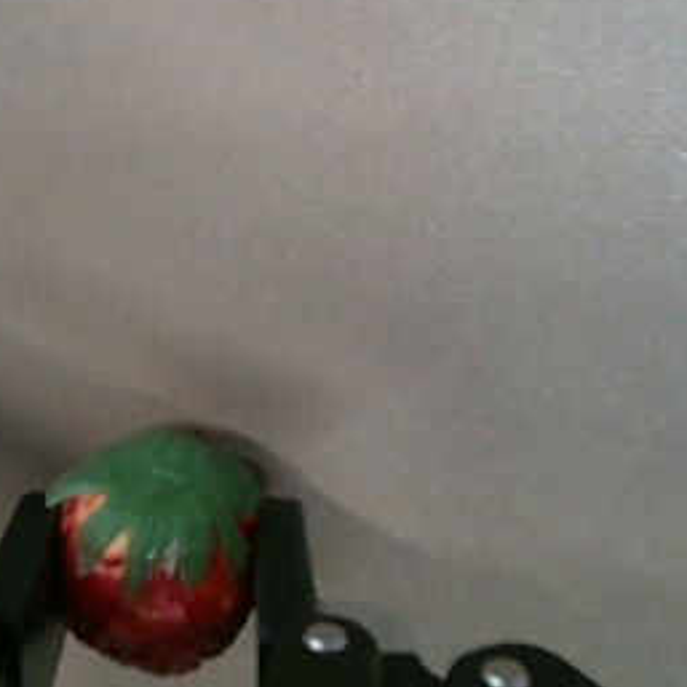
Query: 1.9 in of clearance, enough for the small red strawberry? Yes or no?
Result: Yes
